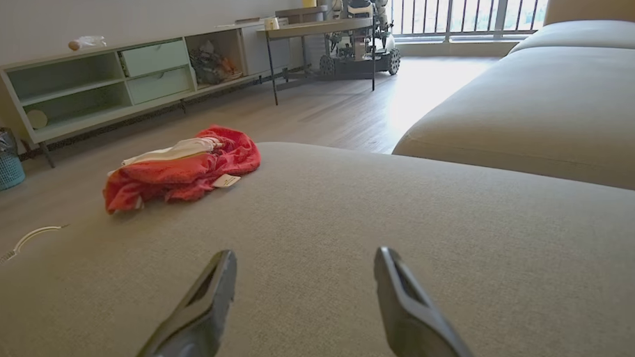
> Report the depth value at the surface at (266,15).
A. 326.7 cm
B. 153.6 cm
A
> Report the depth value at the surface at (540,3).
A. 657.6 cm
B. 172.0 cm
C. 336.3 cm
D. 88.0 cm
C
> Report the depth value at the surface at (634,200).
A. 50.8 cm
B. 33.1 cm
B
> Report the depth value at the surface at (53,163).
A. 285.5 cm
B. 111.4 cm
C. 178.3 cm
C
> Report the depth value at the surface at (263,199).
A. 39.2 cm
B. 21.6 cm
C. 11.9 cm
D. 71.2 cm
A
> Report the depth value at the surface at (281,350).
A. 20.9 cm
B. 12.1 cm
A
